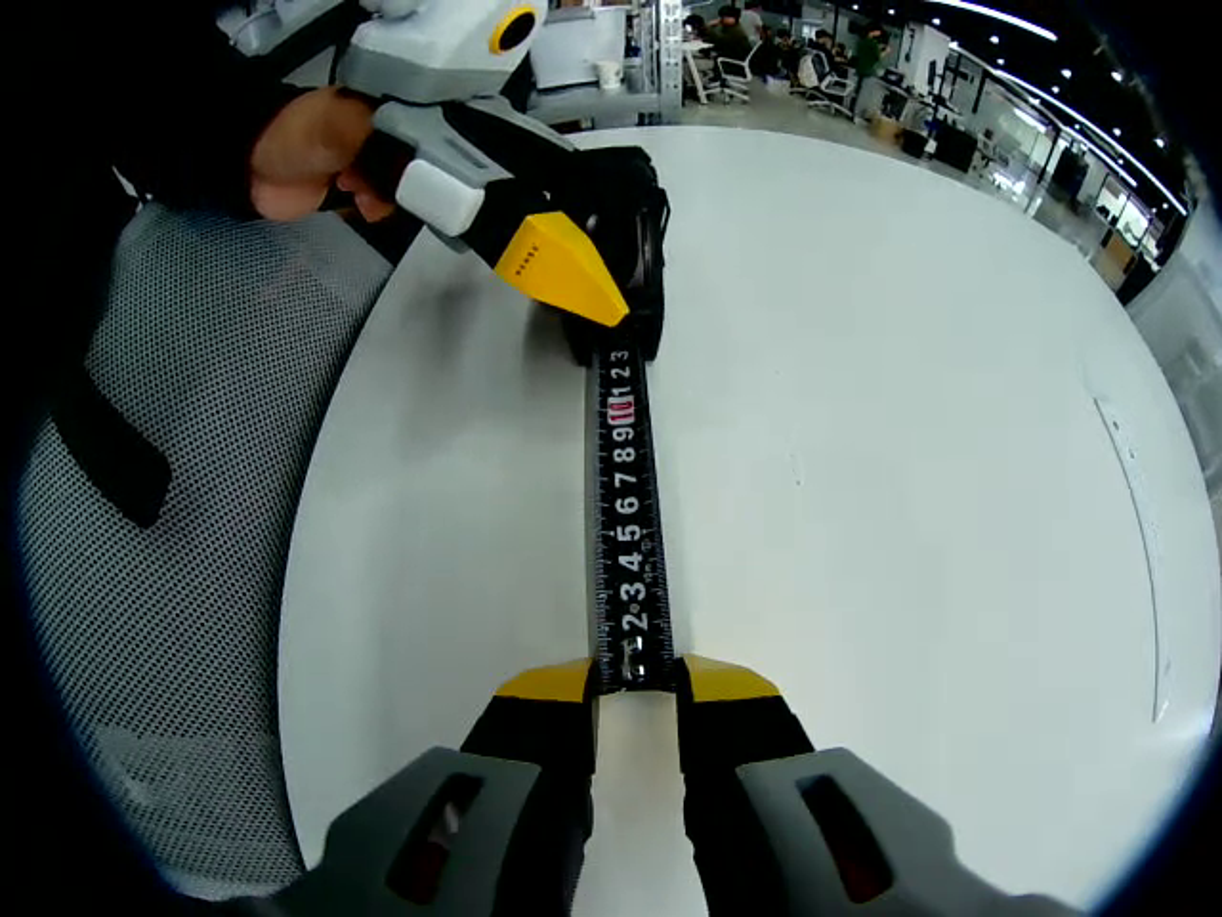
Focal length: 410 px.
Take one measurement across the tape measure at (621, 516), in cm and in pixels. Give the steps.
True span ≈ 2.3 cm
Endpoints: (592, 519), (659, 513)
Span in pixels = √((659 - 592)² + (519 - 513)²) = 67 px
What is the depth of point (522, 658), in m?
0.13
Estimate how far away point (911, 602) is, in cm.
12.5
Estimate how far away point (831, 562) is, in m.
0.14
